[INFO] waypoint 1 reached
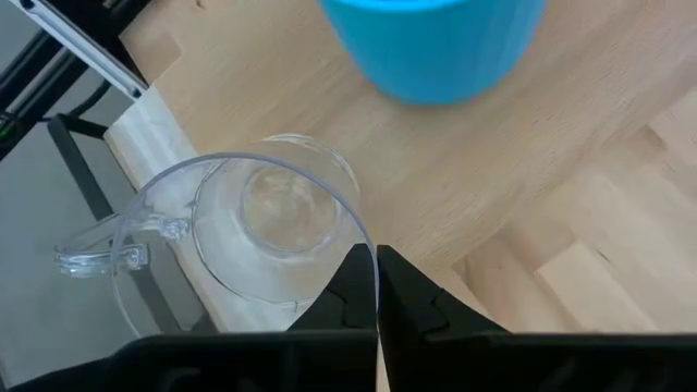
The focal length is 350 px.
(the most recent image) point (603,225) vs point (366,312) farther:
point (603,225)
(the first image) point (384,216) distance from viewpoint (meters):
0.176
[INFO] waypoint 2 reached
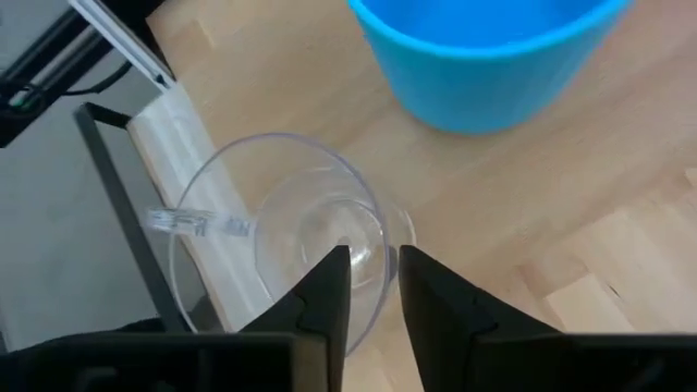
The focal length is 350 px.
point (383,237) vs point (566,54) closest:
point (566,54)
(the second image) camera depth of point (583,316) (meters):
0.275
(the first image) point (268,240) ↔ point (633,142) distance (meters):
0.296
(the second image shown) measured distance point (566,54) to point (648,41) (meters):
0.100
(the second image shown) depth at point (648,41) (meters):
0.152
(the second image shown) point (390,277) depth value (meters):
0.173
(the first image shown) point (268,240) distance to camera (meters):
0.152
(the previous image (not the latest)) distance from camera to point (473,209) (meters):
0.164
